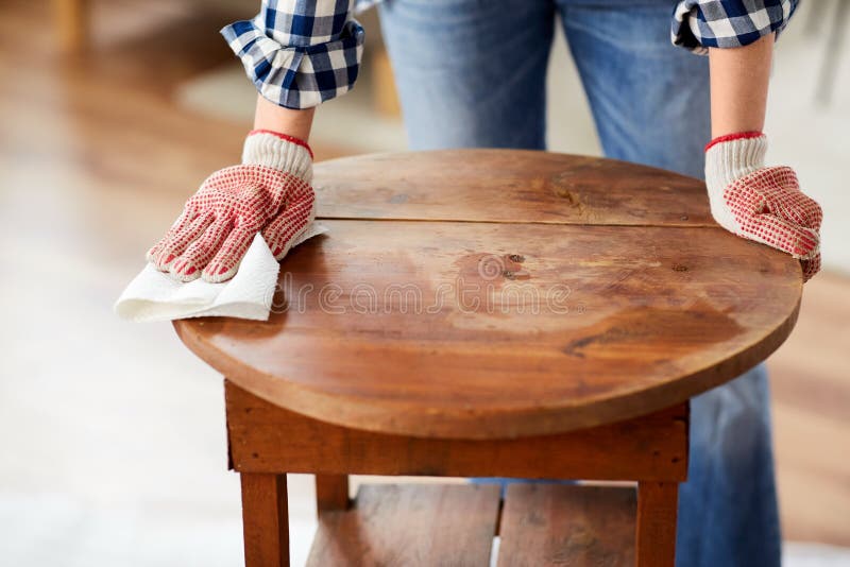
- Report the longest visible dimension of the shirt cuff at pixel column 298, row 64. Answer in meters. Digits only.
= 0.12
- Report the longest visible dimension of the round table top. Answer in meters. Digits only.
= 0.56
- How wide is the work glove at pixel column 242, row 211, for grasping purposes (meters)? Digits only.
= 0.10
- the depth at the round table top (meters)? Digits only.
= 1.46
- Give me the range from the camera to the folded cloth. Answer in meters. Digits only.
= 1.44
